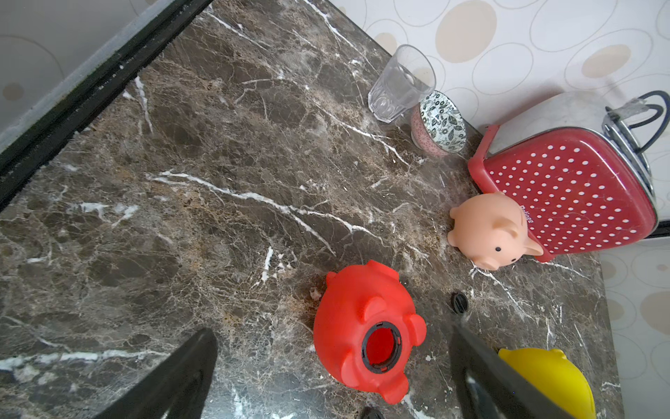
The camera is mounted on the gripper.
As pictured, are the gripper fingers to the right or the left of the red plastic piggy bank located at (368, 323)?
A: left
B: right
A

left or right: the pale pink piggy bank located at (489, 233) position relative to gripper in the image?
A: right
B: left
A

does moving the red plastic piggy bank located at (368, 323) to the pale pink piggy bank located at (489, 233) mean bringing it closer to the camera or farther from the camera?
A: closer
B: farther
B

